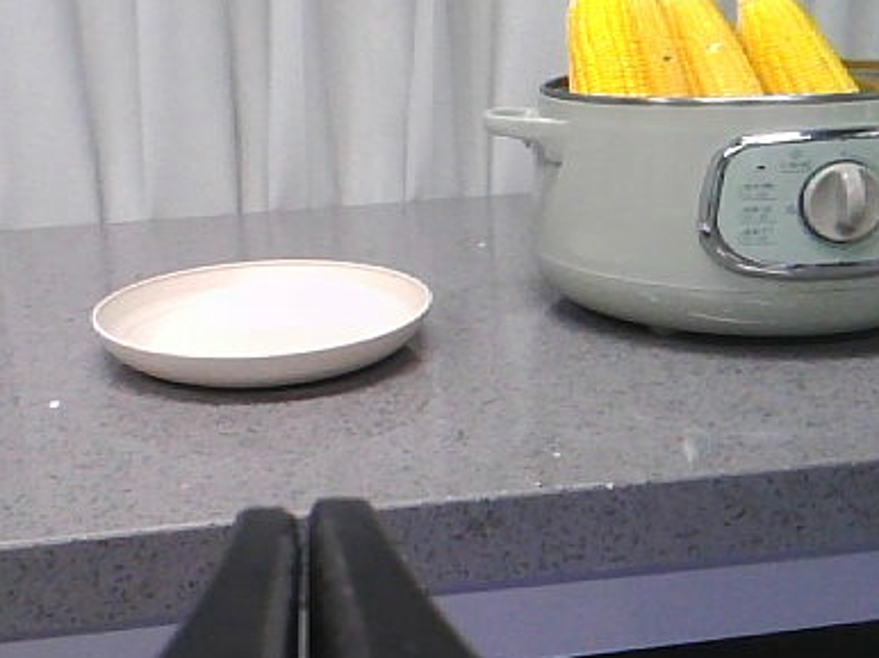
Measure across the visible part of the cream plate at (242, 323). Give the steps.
Physical size: about 18.8 cm
Endpoints: (92, 323), (420, 323)
Apparent size = 420 - 92 = 328 px
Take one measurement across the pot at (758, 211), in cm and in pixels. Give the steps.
Physical size: about 12.2 cm
Endpoints: (752, 99), (765, 334)
Apparent size = sqrt((765 - 752)^2 + (334 - 99)^2) = 235 px
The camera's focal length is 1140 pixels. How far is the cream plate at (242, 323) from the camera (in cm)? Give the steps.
Depth = focal length * physical size / apparent size = 1140 * 18.8 / 328 = 65.3 cm
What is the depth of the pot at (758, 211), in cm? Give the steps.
Depth = focal length * physical size / apparent size = 1140 * 12.2 / 235 = 59.2 cm
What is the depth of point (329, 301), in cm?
71.0
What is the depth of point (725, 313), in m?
0.593
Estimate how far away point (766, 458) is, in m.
0.481
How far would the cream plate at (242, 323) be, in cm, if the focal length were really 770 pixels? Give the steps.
Depth = focal length * physical size / apparent size = 770 * 18.8 / 328 = 44.1 cm
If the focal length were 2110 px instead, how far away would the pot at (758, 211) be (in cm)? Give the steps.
Depth = focal length * physical size / apparent size = 2110 * 12.2 / 235 = 109.5 cm
